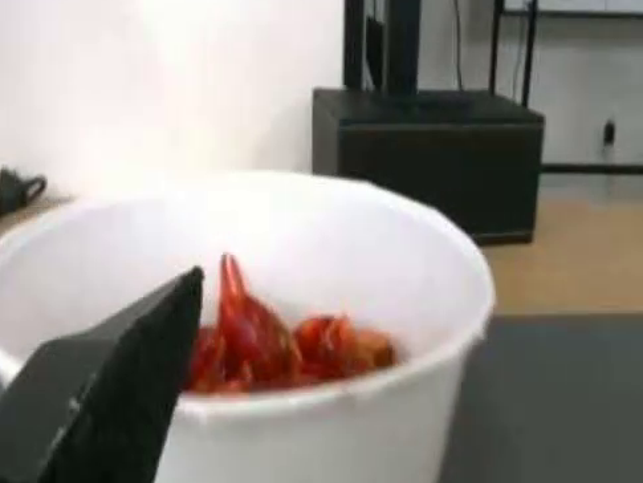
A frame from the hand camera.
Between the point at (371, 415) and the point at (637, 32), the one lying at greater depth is the point at (637, 32).
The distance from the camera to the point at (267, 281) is 416 mm.
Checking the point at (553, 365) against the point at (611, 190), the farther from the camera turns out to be the point at (611, 190).
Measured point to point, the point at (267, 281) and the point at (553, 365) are 203 mm apart.
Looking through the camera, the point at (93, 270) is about 379 mm away.
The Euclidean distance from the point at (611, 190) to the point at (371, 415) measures 3082 mm.
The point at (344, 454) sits 236 mm from the camera.
